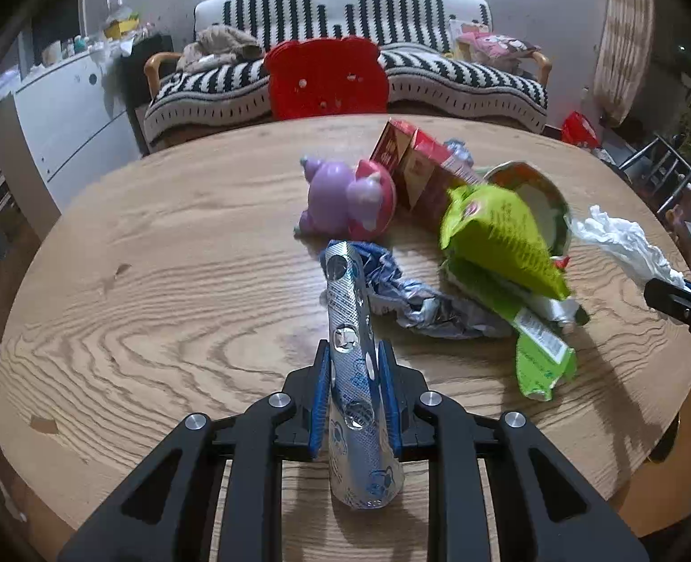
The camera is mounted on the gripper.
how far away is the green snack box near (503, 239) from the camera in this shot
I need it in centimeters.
It's about 12.3 centimetres away.
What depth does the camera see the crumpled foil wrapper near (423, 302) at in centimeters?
About 14.5 centimetres.
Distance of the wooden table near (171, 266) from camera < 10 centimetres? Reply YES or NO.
NO
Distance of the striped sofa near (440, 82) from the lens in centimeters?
That's 73.3 centimetres.
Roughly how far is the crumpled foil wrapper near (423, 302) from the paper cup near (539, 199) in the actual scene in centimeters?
Approximately 13.8 centimetres.
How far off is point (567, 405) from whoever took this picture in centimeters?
Approximately 12.6 centimetres.
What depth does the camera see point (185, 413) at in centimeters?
Around 13.4 centimetres.
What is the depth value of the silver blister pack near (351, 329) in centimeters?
Somewhere near 10.3 centimetres.
